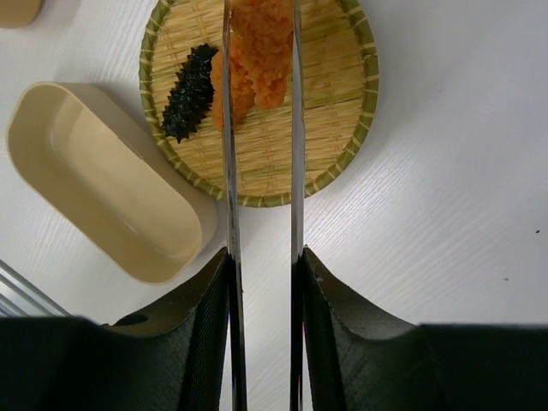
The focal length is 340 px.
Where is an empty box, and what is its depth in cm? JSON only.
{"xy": [104, 206], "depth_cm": 32.7}
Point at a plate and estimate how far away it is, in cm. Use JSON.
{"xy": [342, 145], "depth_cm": 24.2}
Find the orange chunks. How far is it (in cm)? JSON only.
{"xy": [261, 44], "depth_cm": 19.7}
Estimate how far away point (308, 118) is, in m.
0.25
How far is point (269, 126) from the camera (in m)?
0.26
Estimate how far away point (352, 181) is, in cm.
26.8
